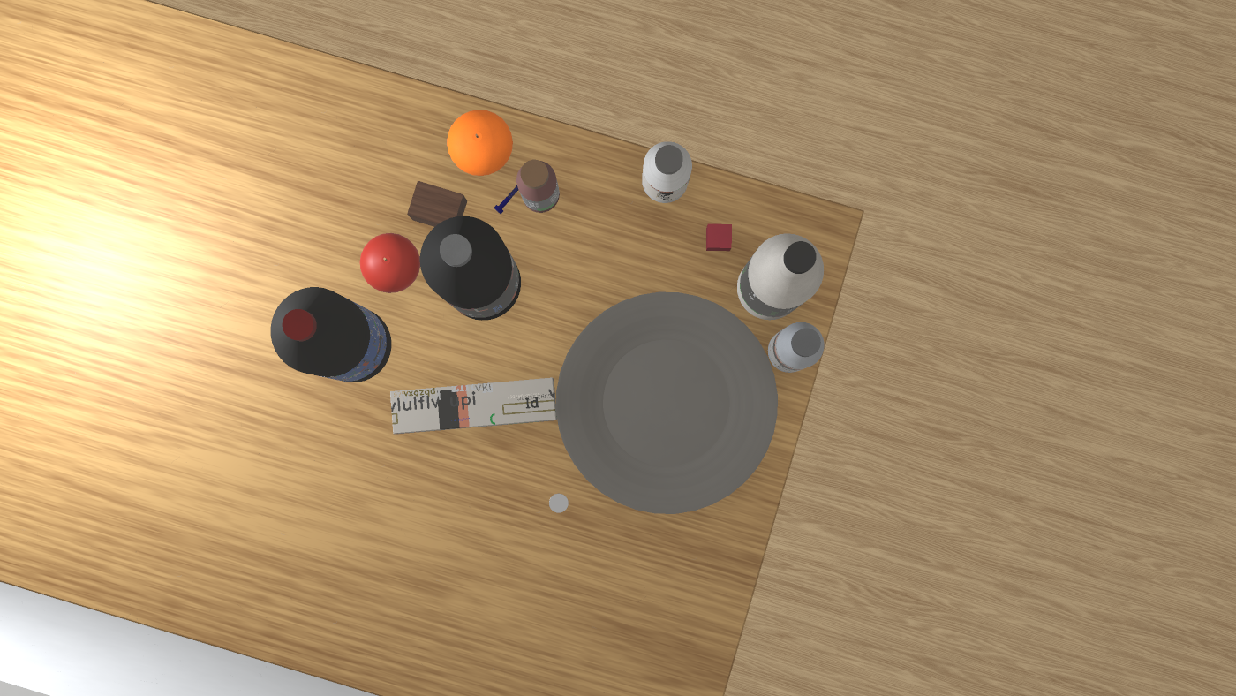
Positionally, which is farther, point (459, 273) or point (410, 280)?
point (410, 280)

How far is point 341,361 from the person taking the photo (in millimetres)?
1533

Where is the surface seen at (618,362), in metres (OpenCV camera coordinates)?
(0.001, 0.017, 1.764)

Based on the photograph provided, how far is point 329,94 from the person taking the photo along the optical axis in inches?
70.35

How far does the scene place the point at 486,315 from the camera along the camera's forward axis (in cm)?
171.4

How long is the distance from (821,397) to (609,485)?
96.6 cm

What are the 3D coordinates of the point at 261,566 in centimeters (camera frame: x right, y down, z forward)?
(-41.0, 25.2, 175.4)

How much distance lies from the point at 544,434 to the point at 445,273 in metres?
0.325

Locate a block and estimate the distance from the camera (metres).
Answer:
(435, 204), 1.729 metres

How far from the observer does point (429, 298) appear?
1.773 m

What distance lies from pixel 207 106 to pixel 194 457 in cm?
41.1

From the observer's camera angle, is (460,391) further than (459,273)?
Yes

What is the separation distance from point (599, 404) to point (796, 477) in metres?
0.940

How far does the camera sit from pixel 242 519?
69.18 inches

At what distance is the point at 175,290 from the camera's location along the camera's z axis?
1773 mm

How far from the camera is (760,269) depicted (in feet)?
5.149

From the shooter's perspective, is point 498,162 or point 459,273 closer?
point 459,273

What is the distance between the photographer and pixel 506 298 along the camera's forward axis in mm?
1669
